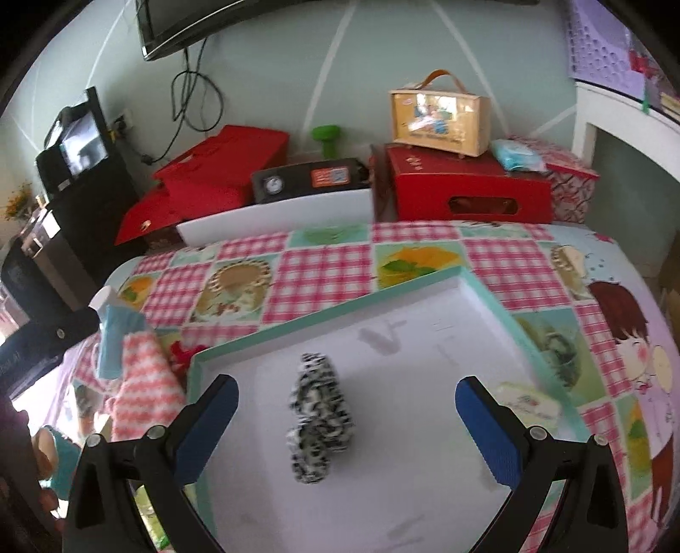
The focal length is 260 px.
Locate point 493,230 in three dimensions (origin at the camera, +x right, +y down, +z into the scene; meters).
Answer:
(0.219, -0.102, 0.331)

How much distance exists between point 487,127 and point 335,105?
0.370m

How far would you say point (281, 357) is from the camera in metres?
0.246

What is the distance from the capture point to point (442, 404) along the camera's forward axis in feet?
0.625

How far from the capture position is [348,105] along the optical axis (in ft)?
1.731

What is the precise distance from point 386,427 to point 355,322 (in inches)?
4.27

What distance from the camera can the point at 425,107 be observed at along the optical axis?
16.22 inches

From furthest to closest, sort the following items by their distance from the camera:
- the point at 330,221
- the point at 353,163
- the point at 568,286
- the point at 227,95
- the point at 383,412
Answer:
the point at 227,95 > the point at 330,221 > the point at 353,163 > the point at 568,286 > the point at 383,412

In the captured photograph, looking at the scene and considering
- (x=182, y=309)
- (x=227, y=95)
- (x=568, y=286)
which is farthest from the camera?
(x=227, y=95)

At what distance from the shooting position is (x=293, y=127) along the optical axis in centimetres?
57.6

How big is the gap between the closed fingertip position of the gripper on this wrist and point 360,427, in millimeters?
90

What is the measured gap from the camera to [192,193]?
1.383 feet

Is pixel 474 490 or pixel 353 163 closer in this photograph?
pixel 474 490

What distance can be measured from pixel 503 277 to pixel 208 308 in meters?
0.380

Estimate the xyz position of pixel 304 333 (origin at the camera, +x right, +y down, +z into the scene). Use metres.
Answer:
(-0.038, 0.032, 0.250)

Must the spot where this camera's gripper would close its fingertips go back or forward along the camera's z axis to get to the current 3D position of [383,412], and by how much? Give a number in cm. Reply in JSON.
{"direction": "forward", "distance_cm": 6.7}

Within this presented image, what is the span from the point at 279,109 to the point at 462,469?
78.2cm

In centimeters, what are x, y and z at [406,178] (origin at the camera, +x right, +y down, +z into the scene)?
(10.7, -21.0, 40.9)

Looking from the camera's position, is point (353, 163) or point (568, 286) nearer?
point (568, 286)

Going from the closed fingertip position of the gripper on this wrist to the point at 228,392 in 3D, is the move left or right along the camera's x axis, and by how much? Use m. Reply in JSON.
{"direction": "left", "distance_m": 0.048}

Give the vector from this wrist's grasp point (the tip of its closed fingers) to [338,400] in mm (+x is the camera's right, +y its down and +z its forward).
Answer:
(-6, 31, 39)

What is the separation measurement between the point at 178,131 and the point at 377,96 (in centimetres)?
58.9

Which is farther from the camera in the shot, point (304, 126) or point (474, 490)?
point (304, 126)

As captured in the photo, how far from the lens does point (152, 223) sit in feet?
1.641

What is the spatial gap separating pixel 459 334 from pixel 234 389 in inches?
8.11

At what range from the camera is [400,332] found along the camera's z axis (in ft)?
0.806

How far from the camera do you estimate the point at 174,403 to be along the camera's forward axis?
0.195m
